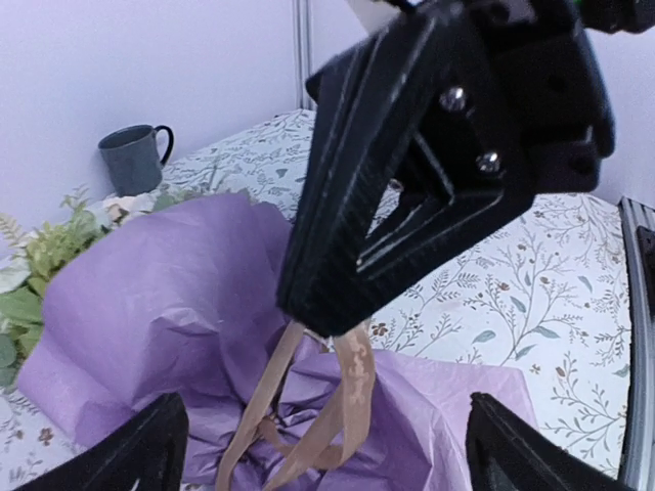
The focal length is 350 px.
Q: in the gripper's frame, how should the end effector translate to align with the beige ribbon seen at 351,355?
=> 7 mm right, 19 mm up
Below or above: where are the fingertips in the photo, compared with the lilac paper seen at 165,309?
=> below
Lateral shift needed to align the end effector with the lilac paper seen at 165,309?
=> 76 mm left
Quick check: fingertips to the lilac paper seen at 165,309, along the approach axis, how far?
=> 61 mm
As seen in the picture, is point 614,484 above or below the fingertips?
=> below
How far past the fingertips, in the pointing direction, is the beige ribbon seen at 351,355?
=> 7 mm
